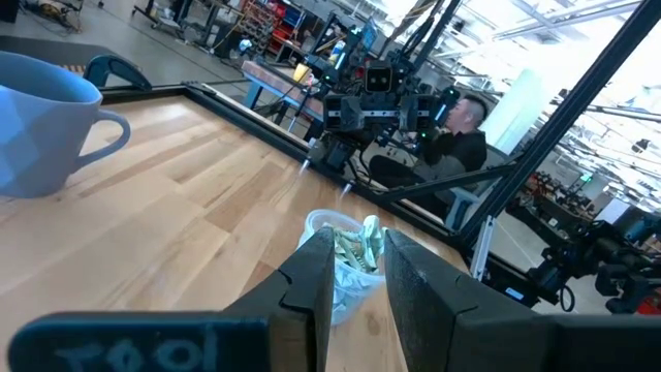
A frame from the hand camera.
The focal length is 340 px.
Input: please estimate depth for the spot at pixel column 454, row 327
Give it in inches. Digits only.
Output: 2.5
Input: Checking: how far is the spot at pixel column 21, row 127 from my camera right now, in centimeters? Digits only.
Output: 25.6
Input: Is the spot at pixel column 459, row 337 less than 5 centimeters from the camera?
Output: No.
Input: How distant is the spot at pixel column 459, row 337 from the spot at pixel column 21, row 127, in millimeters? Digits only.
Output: 336
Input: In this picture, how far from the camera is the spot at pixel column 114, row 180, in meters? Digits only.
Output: 0.371
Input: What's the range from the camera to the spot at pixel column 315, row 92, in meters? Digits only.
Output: 1.866
